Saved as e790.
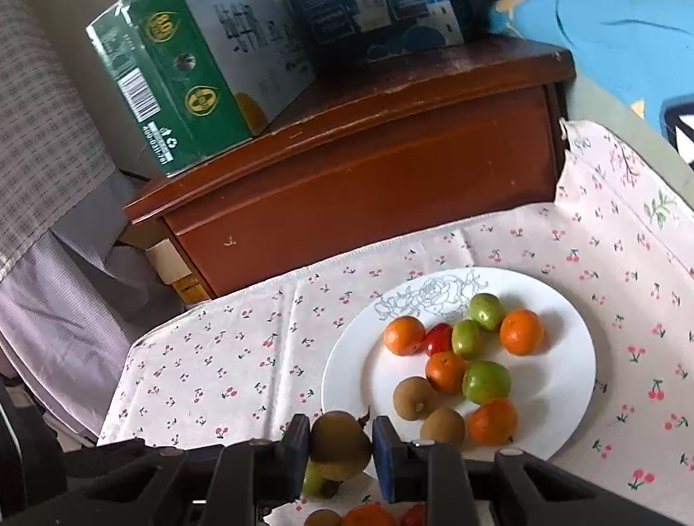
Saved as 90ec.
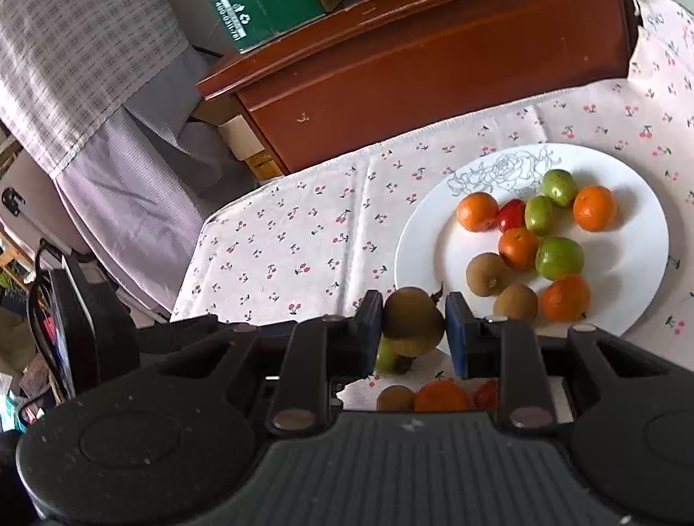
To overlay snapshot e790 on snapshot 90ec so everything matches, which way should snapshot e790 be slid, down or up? up
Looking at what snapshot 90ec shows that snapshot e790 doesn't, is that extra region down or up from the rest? down
